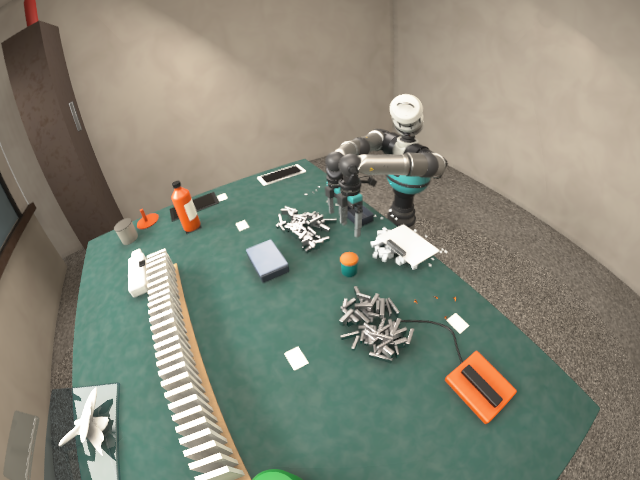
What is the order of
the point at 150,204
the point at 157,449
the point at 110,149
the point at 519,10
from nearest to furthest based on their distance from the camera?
the point at 157,449, the point at 519,10, the point at 110,149, the point at 150,204

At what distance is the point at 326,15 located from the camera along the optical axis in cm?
262.1

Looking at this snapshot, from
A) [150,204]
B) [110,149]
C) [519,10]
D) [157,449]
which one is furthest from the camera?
[150,204]

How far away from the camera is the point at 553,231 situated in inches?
90.37

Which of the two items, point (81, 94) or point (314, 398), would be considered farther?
point (81, 94)

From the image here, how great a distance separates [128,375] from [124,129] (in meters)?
2.52

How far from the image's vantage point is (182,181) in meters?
2.95

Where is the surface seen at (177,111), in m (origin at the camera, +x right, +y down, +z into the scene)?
(-1.443, -1.302, 2.503)

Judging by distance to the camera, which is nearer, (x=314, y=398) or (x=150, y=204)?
(x=314, y=398)

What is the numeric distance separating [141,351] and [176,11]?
112.08 inches

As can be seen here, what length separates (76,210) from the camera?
1698 mm

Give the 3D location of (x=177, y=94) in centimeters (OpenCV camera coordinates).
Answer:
(-141.9, -144.9, 240.4)

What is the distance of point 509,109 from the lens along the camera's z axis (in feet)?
7.55

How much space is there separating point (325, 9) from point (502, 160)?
8.517 feet

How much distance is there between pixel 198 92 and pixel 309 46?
1335 millimetres

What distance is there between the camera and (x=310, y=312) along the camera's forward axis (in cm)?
99.2

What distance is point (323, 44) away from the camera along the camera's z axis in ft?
9.29

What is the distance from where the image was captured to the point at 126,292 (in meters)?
1.10

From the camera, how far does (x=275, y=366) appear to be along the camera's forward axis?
2.750 feet

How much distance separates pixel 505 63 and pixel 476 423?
3.02 m

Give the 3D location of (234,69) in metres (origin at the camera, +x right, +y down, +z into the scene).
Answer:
(-0.881, -1.758, 2.553)

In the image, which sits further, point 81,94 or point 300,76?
point 300,76

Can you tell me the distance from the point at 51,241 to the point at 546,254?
515.5cm
